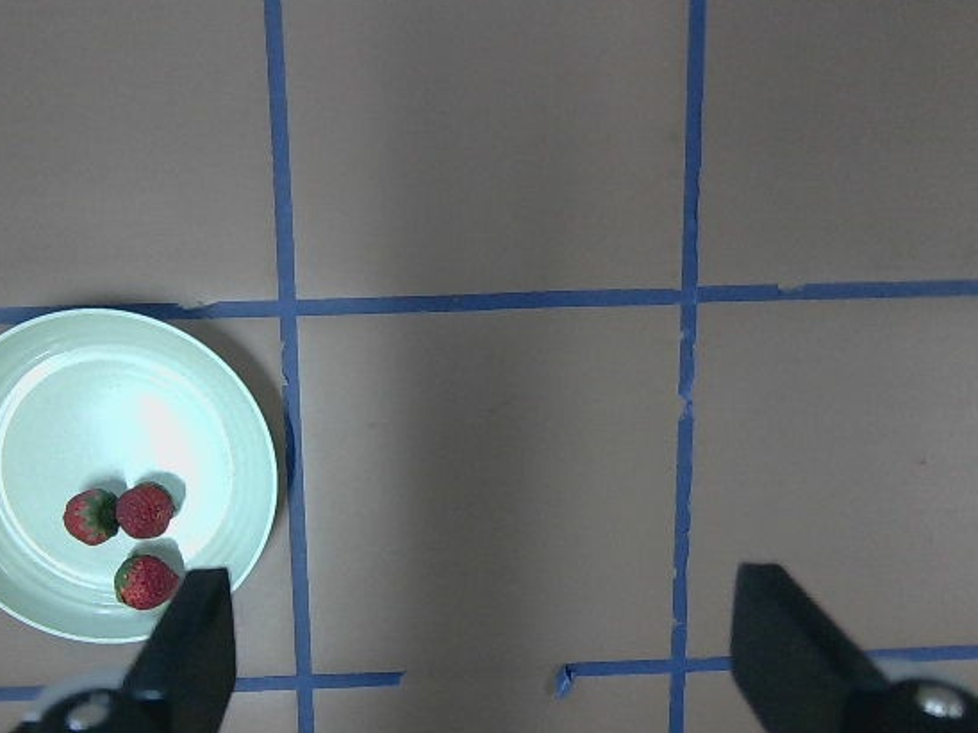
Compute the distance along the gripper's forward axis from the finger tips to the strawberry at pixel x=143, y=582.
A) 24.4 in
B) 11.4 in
B) 11.4 in
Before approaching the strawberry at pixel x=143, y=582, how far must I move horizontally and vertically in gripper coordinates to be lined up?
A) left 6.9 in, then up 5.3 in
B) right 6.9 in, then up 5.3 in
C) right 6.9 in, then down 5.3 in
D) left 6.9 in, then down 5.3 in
D) left 6.9 in, then down 5.3 in
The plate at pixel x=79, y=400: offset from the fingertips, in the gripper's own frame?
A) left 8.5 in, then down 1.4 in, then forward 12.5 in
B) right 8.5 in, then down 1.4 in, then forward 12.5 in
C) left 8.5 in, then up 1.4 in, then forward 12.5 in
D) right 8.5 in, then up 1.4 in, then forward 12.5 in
A) left 8.5 in, then down 1.4 in, then forward 12.5 in
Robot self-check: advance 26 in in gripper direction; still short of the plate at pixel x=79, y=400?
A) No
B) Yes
A) No
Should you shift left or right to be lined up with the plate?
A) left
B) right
A) left
